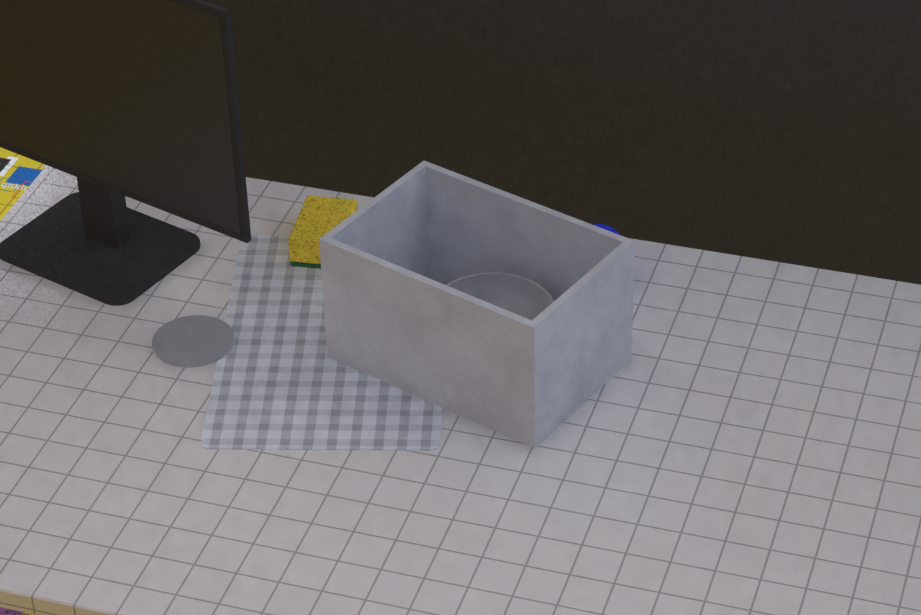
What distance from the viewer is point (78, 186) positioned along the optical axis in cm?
298.5

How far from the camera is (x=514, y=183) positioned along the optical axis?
11.066 ft

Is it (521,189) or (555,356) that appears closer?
(555,356)

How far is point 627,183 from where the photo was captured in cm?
331.2

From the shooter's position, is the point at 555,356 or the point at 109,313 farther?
the point at 109,313

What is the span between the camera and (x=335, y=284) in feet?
9.014

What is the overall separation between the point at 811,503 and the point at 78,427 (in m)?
0.837

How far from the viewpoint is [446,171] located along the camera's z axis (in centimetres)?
283.2

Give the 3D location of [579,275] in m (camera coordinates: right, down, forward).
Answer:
(0.139, -0.037, 2.776)

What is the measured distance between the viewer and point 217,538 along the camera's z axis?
2.574m

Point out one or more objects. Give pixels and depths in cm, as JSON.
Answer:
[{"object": "monitor", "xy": [122, 135], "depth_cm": 286.6}]

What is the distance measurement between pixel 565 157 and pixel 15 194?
1.349 metres

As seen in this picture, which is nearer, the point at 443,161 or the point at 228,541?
the point at 228,541

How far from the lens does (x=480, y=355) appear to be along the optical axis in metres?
2.656

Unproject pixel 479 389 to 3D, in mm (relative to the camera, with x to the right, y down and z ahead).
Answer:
(22, 93, 2687)

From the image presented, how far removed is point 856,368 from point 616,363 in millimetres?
281

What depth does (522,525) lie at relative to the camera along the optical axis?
257.9cm

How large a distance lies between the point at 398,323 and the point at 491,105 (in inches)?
26.50
